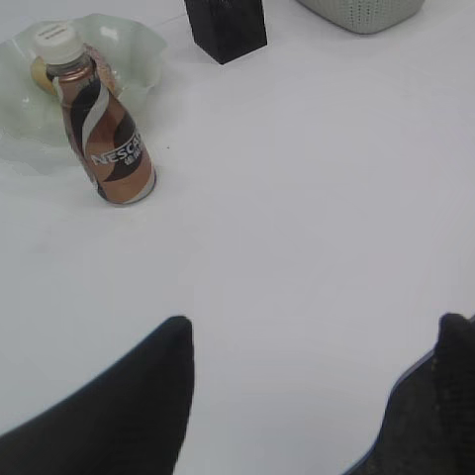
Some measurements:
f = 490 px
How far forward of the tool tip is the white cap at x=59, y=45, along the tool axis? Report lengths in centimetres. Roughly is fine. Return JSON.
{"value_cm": 28}
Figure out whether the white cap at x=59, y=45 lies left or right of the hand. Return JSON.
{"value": "left"}
